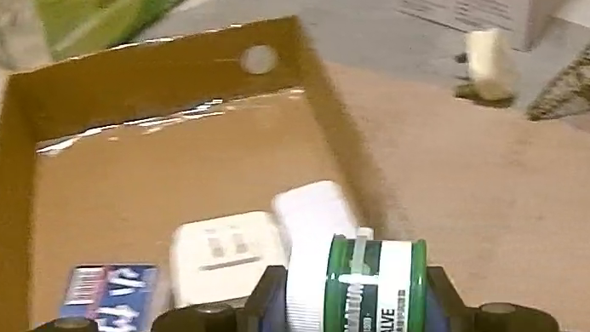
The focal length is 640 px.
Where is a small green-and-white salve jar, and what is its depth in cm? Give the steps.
Position in the image: (364, 293)
Edges: (286, 289), (425, 292)
Span in pixels = sqrt((425 - 286)**2 + (292 - 289)**2) = 139 px
Physical span ~ 3.0 cm
Distance = focal length * physical span / span in pixels = 640 * 3.0 / 139 = 13.8 cm
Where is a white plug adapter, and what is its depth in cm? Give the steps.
Position in the image: (226, 255)
Edges: (170, 268), (284, 248)
Span in pixels = sqrt((284 - 170)**2 + (268 - 248)**2) = 116 px
Physical span ~ 6.2 cm
Distance = focal length * physical span / span in pixels = 640 * 6.2 / 116 = 34.2 cm
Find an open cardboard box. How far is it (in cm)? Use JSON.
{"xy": [170, 80], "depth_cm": 43.8}
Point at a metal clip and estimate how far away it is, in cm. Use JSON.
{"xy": [583, 85], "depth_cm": 44.3}
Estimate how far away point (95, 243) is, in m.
0.364
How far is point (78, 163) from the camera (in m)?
0.416
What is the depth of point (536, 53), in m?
0.518
